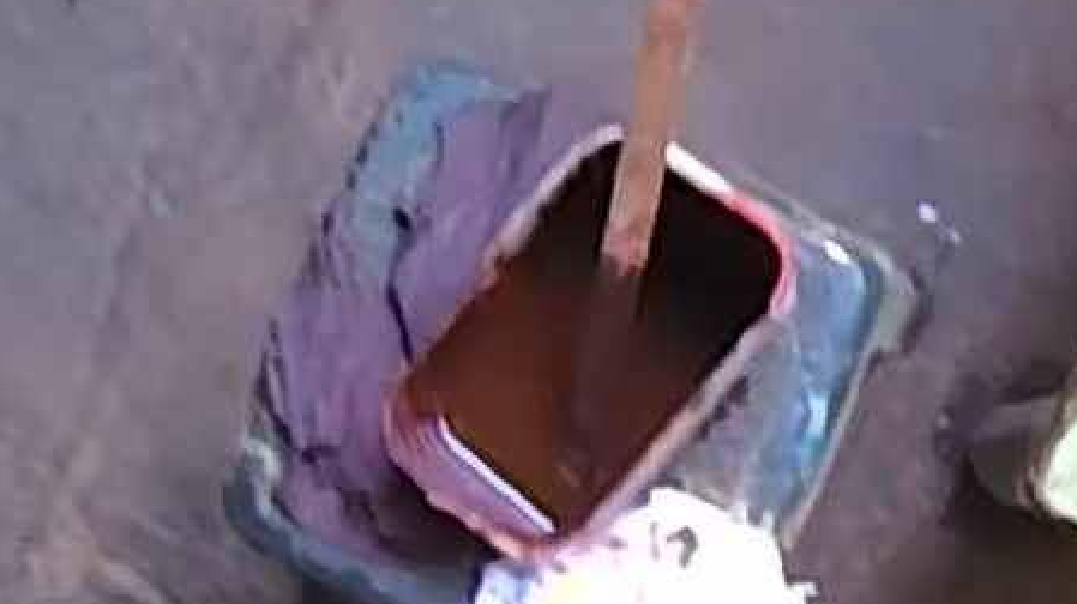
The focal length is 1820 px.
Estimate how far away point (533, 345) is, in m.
0.742
